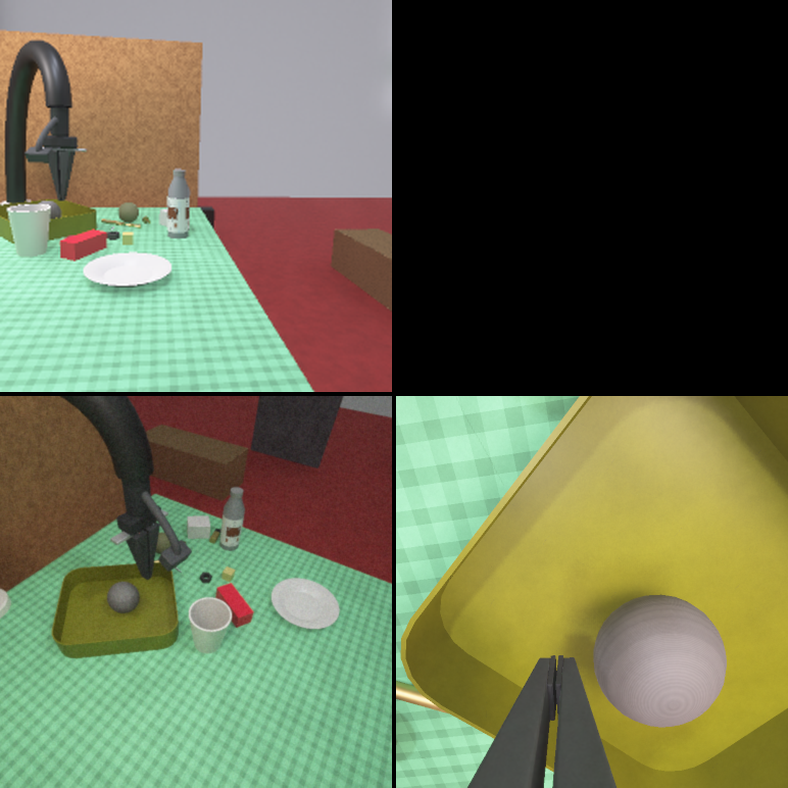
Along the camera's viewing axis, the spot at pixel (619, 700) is 6.2 in out.
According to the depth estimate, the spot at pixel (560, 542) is 7.2 in from the camera.
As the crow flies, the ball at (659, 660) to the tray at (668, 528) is 2.9 in.
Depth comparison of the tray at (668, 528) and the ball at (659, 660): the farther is the tray.
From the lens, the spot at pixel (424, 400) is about 6.0 in away.
